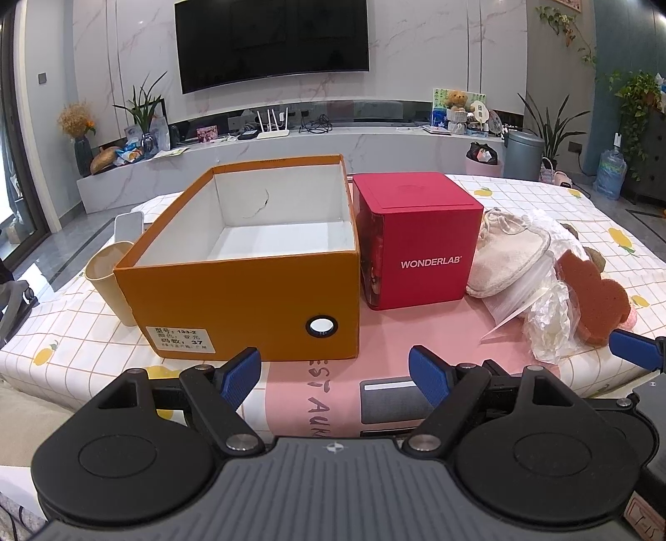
Who is nearer to the camera, the brown sponge @ (595, 304) or the spot at pixel (570, 110)?
Answer: brown sponge @ (595, 304)
Estimate the camera's range to the closed red WONDERLAB box @ (421, 246). In centimetres, please. Just the number.
Answer: 29.3
If I drew a straight line from the closed red WONDERLAB box @ (421, 246) to the beige cup @ (106, 279), how long would it be in centimetres? Just the number.
Answer: 32.7
For this image, determine the depth of the beige cup @ (106, 279). In centimetres, please. Just the number.
Answer: 26.5
